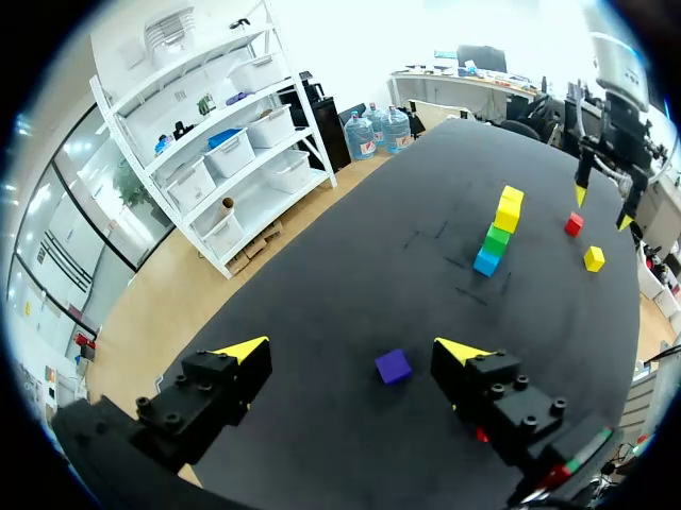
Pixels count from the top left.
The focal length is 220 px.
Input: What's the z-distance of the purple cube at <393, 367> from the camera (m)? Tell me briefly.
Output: The range from the camera to the purple cube at <393, 367> is 0.210 m.
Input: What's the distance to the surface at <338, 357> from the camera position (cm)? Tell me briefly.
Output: The estimated depth of the surface at <338, 357> from the camera is 26.0 cm.
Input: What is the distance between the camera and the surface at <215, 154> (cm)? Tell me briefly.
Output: The camera sees the surface at <215, 154> at a depth of 103.0 cm.
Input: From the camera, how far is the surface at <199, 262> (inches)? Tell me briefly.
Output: The estimated depth of the surface at <199, 262> from the camera is 66.3 in.
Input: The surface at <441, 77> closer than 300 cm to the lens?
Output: yes
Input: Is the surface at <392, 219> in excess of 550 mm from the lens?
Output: no
